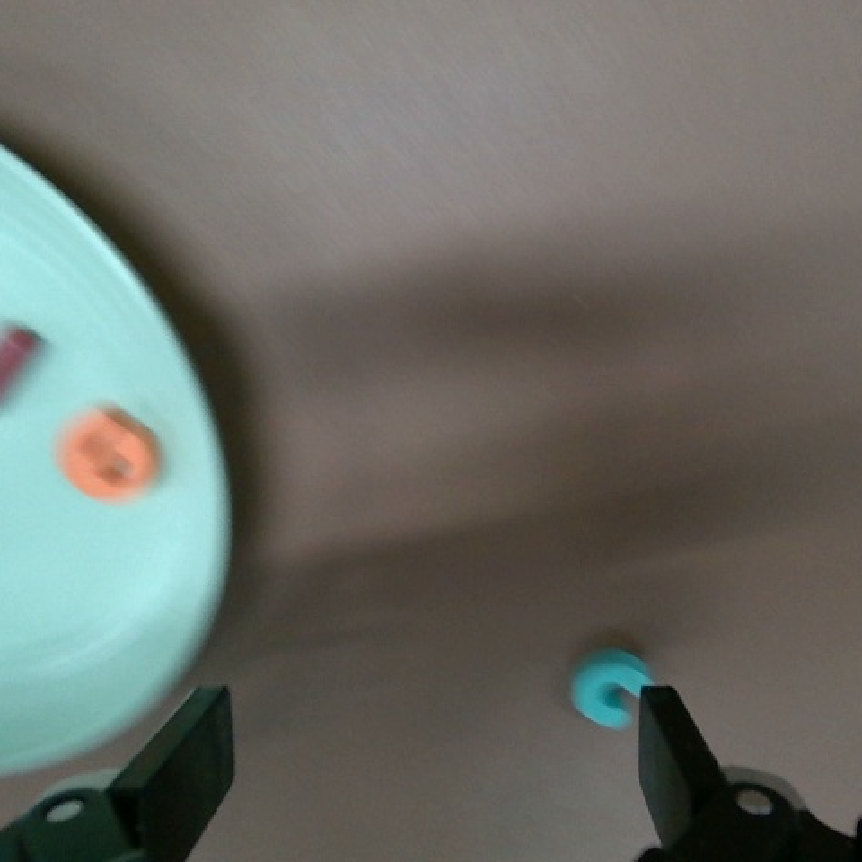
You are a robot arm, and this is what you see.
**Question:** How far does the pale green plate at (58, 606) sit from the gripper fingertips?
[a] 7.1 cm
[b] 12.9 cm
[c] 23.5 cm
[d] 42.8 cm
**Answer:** b

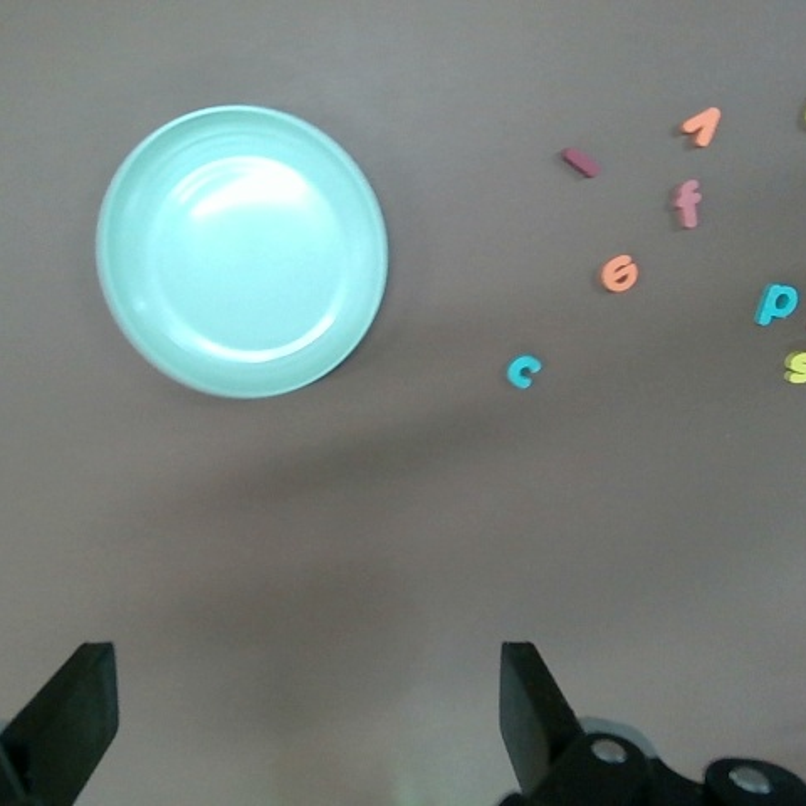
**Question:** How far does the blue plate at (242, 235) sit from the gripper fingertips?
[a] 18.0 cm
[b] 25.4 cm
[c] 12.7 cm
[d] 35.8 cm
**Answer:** d

